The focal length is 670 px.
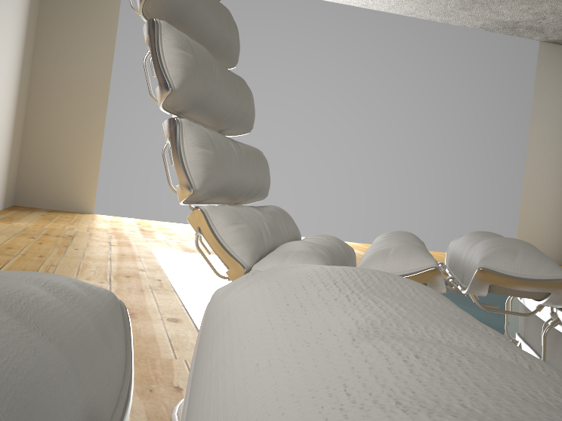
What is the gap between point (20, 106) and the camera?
5.79 m

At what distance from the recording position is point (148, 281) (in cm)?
271

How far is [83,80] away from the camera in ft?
20.6

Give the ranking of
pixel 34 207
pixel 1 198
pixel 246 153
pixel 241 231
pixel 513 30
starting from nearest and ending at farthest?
pixel 241 231 → pixel 246 153 → pixel 1 198 → pixel 34 207 → pixel 513 30

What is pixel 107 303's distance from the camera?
355 millimetres

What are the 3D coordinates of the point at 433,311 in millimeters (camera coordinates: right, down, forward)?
(45, 30, 205)

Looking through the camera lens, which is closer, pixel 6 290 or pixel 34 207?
pixel 6 290

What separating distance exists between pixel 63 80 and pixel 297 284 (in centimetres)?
645

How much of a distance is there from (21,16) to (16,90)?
1.99 ft

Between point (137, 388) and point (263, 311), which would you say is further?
point (137, 388)

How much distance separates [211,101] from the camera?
1.18 m

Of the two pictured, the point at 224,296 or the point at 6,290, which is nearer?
the point at 6,290

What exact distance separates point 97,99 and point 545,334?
5.85 meters

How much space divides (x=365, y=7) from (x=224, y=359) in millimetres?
7093

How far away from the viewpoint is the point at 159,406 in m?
1.26

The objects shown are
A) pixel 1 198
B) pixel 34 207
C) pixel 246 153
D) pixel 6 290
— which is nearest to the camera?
pixel 6 290

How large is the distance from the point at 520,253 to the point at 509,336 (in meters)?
0.47

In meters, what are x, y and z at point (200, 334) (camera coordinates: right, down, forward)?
(-0.04, 0.07, 0.36)

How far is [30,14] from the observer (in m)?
5.64

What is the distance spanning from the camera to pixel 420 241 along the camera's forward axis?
1301 millimetres

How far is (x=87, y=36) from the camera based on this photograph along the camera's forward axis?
20.5 ft

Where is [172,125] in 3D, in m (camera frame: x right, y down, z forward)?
(-0.17, -0.13, 1.01)

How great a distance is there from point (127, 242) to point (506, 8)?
14.6ft
